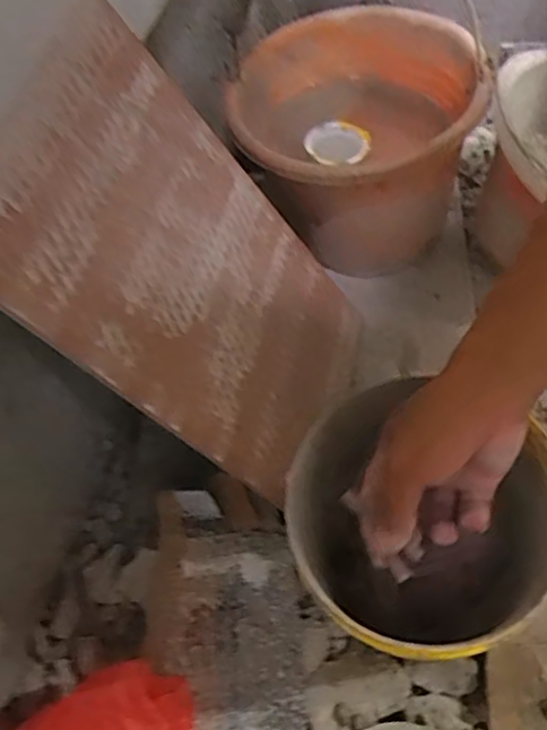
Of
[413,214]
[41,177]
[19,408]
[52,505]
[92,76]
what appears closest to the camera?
[41,177]

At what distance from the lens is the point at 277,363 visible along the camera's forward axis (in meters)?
0.619

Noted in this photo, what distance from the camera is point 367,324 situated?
75.1 cm

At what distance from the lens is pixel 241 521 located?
0.632 metres

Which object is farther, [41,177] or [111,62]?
[111,62]

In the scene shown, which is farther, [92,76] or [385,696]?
[385,696]

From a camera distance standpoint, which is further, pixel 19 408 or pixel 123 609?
pixel 123 609

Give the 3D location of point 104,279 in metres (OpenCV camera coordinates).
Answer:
(-0.112, -0.057, 0.475)

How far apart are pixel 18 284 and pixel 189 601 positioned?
0.325 m

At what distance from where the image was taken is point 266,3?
104.4 centimetres

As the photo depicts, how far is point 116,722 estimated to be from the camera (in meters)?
0.459

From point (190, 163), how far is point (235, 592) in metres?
0.368

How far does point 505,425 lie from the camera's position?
399 mm

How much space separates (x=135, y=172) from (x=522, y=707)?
1.719 ft

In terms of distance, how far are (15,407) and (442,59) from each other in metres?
0.651

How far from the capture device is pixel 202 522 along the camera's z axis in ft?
2.083

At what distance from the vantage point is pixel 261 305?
61.4cm

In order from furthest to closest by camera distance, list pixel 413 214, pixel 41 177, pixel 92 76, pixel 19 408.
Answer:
pixel 413 214 > pixel 19 408 > pixel 92 76 > pixel 41 177

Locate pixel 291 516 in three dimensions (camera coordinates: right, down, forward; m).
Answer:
(0.013, 0.105, 0.472)

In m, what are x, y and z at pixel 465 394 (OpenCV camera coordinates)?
(0.110, 0.017, 0.386)

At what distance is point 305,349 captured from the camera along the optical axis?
0.659m

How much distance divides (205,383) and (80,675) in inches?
11.14

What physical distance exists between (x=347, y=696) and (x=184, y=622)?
15.1 cm
